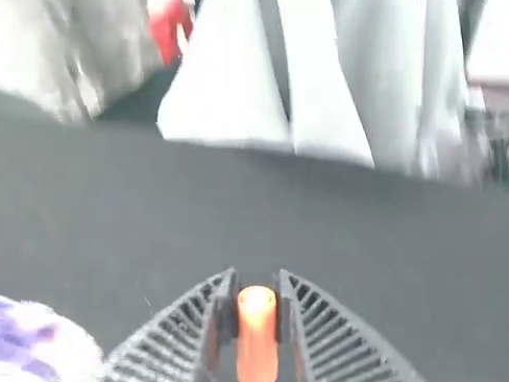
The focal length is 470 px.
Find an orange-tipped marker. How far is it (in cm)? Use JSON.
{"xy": [257, 300], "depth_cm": 12.5}
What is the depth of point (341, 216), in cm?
43.1
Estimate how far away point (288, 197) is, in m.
0.449
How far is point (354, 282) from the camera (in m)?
0.388
